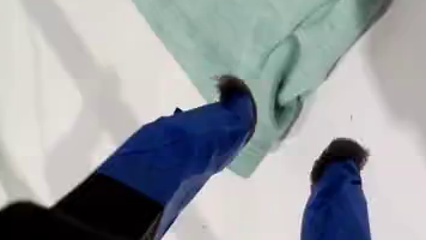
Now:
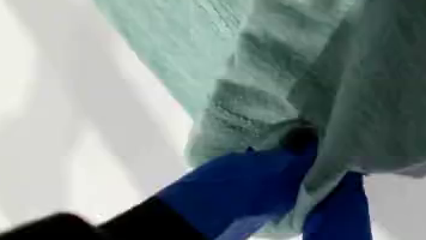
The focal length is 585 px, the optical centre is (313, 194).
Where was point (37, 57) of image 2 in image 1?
[89, 96]
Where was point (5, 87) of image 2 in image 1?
[65, 117]
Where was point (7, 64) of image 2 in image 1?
[70, 104]
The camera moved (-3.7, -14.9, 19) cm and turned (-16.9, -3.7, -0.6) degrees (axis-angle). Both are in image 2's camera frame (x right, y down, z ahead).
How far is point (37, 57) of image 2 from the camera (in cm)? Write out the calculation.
Match in image 1: (89, 96)
Lens distortion: small
With the camera's turn undone = (89, 96) rotated by (16.9, 3.7, 0.6) degrees = (114, -94)
Disparity in y = -94 - 57 = -151 px
Pixels from centre = -94 - 194 = -288 px
Depth = (focal length * move down - pixels from centre * move ahead) / disparity = (585 * (-14.9) - (-288) * 19) / (-151) = (-8716.5 - (-5472)) / (-151) = -3244.5 / (-151) = 21.5 cm
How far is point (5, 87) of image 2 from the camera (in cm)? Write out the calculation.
Match in image 1: (65, 117)
Lens distortion: small
With the camera's turn undone = (65, 117) rotated by (16.9, 3.7, 0.6) degrees = (91, -69)
Disparity in y = -69 - 87 = -156 px
Pixels from centre = -69 - 194 = -263 px
Depth = (focal length * move down - pixels from centre * move ahead) / disparity = (585 * (-14.9) - (-263) * 19) / (-156) = (-8716.5 - (-4997)) / (-156) = -3719.5 / (-156) = 23.8 cm
